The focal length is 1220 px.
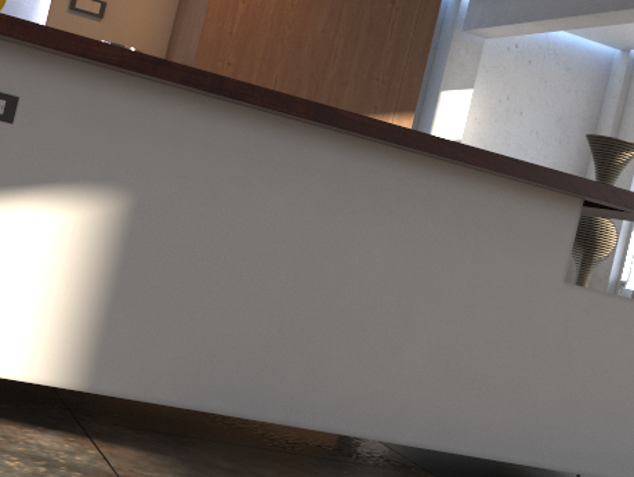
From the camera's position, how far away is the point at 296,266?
3.29 m

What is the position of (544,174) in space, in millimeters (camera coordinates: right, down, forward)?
(638, -178, 3401)

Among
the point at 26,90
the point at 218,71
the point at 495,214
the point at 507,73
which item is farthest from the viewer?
the point at 507,73

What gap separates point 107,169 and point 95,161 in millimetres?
35

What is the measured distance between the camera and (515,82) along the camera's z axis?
16382mm

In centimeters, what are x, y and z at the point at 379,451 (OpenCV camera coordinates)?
(20, 68, 390)

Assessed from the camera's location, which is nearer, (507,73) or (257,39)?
(257,39)

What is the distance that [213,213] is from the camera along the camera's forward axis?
3197 millimetres

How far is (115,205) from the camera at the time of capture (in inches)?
122

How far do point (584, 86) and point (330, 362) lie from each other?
556 inches

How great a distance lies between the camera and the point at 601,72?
16841 mm

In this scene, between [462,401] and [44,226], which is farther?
[462,401]

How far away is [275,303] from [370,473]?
61cm

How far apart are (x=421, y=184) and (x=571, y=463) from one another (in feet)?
3.24

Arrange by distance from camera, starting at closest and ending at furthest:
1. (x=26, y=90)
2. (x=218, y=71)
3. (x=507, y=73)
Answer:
1. (x=26, y=90)
2. (x=218, y=71)
3. (x=507, y=73)

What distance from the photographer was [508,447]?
358cm

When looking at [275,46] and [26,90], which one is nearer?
[26,90]

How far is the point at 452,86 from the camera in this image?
15.6m

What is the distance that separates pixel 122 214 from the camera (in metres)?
3.11

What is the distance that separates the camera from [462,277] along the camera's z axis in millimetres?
3474

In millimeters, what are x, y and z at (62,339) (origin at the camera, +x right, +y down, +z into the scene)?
(-634, 251, 3092)

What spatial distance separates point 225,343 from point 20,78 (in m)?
0.86

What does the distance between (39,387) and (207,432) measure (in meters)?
0.52
